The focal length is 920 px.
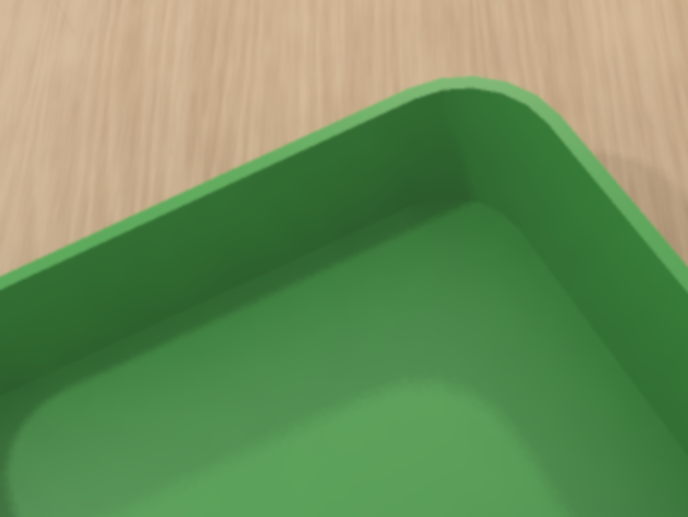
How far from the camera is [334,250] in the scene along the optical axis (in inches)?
15.71

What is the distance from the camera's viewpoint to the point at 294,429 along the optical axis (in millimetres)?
359

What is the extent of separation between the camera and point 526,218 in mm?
389

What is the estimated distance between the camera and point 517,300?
1.260ft

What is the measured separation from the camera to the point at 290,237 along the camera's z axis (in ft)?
1.251

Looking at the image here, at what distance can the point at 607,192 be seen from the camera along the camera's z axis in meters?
0.323

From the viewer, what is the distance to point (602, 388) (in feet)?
1.194

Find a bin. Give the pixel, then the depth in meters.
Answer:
[310,458], 0.353 meters
